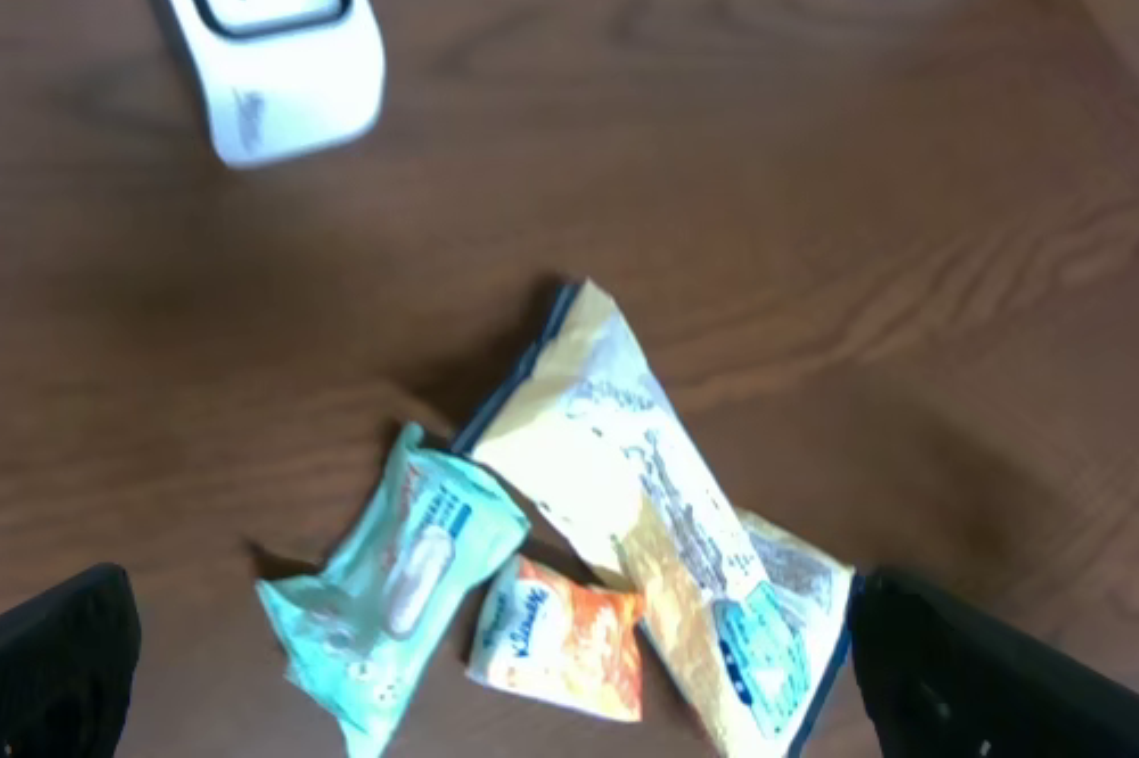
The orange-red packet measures 47 millimeters across.
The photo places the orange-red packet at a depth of 292 millimeters.
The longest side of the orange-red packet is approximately 68 millimeters.
